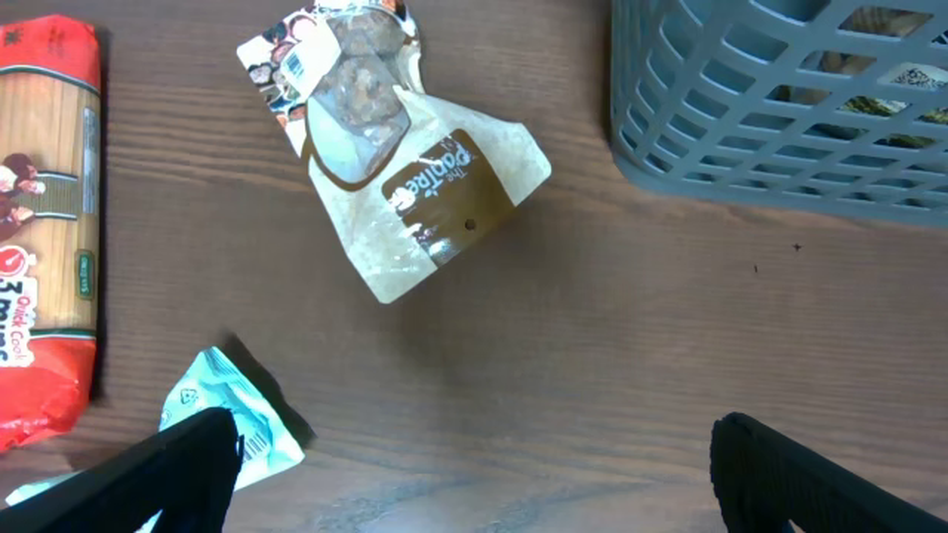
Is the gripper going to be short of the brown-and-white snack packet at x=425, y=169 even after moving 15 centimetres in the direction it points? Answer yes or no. Yes.
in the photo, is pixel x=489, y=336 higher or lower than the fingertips Pixel x=489, y=336 is higher in the photo.
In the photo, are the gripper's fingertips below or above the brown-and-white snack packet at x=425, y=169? The gripper's fingertips appear below the brown-and-white snack packet at x=425, y=169 in the photo.
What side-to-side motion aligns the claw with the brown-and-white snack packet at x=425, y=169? Estimate: 33 millimetres left.
